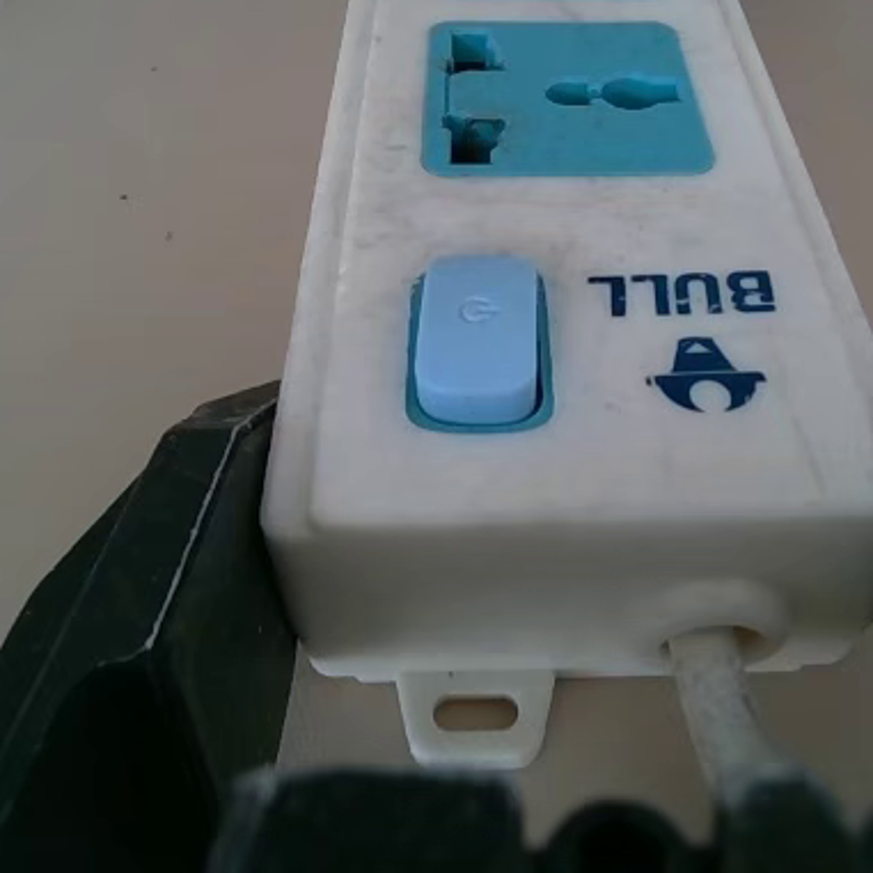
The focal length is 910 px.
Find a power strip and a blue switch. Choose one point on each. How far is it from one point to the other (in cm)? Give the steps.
Power strip: pixel (590, 420), depth ~ 7.5 cm
Blue switch: pixel (477, 370), depth ~ 7.4 cm
Offset in the image plane ~ 1.0 cm
Depth offset = 7.5 - 7.4 = 0.1 cm
Total distance = sqrt(offset in the image plane**2 + depth offset**2) = sqrt(1.0**2 + 0.1**2) = 1.0 cm
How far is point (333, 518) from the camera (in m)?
0.069
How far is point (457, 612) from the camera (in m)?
0.077
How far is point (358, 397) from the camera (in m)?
0.077
